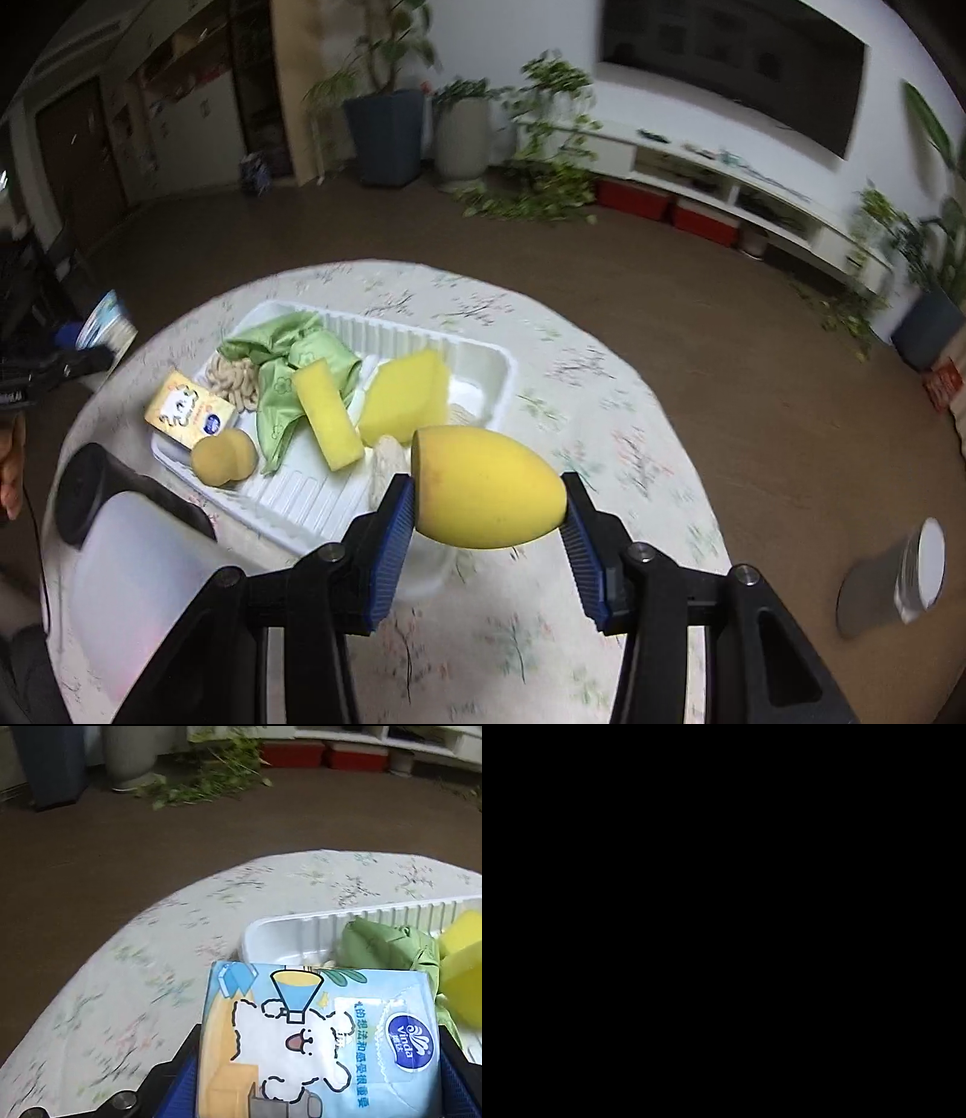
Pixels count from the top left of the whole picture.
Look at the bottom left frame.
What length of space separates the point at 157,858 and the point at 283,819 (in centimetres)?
52.6

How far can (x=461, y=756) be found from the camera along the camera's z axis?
5.015 ft

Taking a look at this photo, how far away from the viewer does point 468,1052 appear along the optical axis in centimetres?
21.1

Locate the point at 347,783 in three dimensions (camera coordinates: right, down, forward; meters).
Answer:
(0.516, -0.716, 1.616)

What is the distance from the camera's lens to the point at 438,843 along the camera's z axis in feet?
4.14

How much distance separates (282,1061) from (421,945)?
18.1 cm

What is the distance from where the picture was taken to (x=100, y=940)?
944mm

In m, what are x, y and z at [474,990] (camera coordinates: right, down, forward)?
(0.166, 0.050, 0.205)

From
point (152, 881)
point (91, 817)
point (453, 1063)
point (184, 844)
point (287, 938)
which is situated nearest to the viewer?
point (453, 1063)

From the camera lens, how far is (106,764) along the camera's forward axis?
147.5 centimetres

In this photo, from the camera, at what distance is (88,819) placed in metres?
1.43

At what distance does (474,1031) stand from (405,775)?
1.96 m

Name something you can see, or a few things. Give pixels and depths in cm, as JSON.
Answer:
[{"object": "light-blue Vinda tissue pack", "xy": [321, 1046], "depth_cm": 9.2}, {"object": "white tray", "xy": [276, 933], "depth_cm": 27.7}]

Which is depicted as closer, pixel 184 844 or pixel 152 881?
pixel 152 881

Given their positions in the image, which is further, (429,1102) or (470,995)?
(470,995)

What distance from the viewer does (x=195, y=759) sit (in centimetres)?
161.5

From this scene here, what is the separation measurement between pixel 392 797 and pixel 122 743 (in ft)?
4.36

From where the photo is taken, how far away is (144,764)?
1.50 meters
